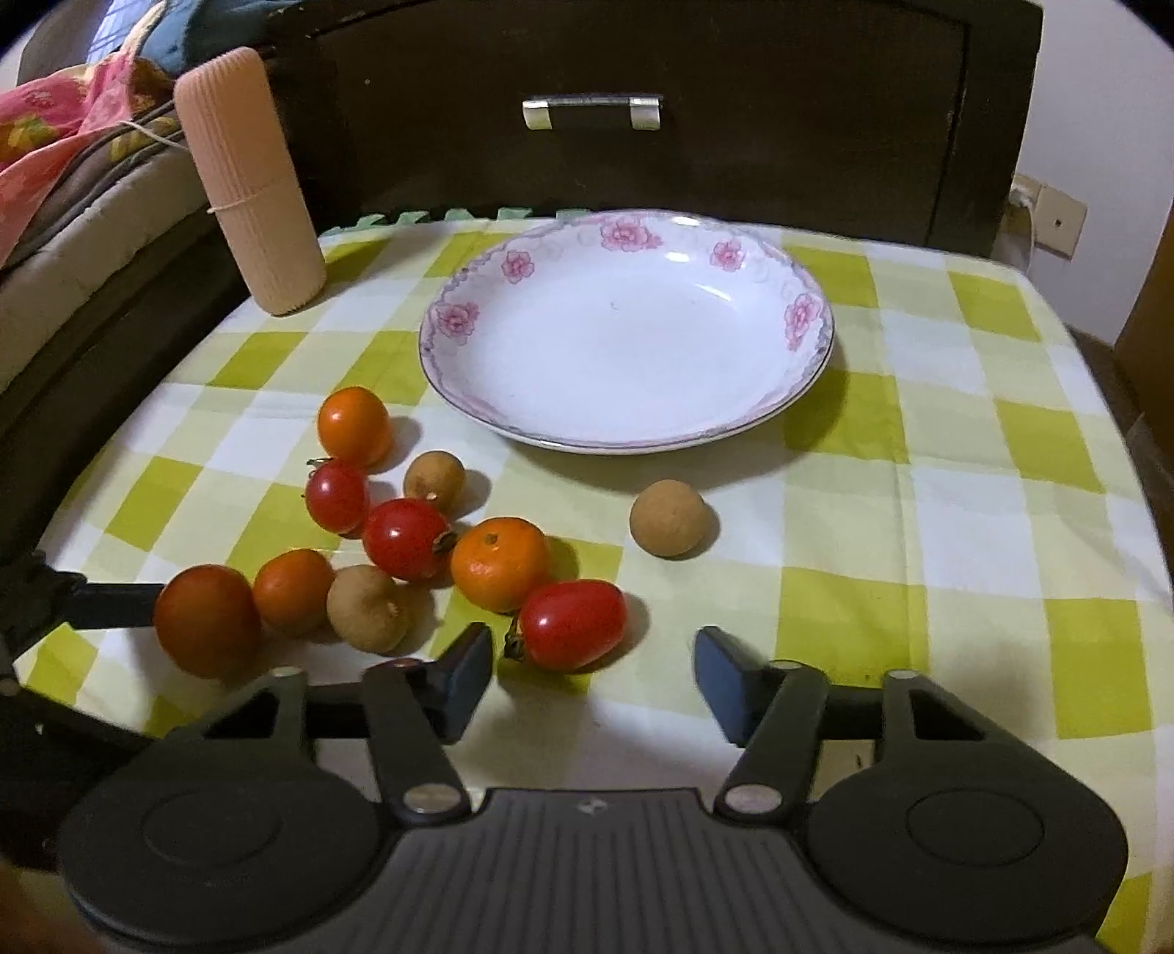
Question: If the metal handle were picked up and set down right beside the small red tomato @ column 569, row 624, would it have moved mostly away from the camera or toward the camera?
Answer: Toward the camera.

Question: Suppose a sound pulse were emitted from the camera. Which would it hit later, the metal handle or the small red tomato @ column 569, row 624?
Answer: The metal handle.

Question: In 'from the camera, the red cherry tomato @ column 336, row 488 is on the ___ of the small red tomato @ column 569, row 624', which option is incorrect, left or right?
Answer: Right.

Question: As a shutter curtain closes across the frame starting from the left, which is hidden last, the ribbed pink cylinder @ column 226, row 107 or the metal handle?
Answer: The metal handle.

Question: A point further along the ray from the ribbed pink cylinder @ column 226, row 107 past the metal handle lies on which side of the metal handle, left or right?
Answer: Right.

Question: If a plate must go to the left of both the red cherry tomato @ column 336, row 488 and the small red tomato @ column 569, row 624 in the image, which one must it go beside, the red cherry tomato @ column 336, row 488 or the small red tomato @ column 569, row 624?
Answer: The red cherry tomato.

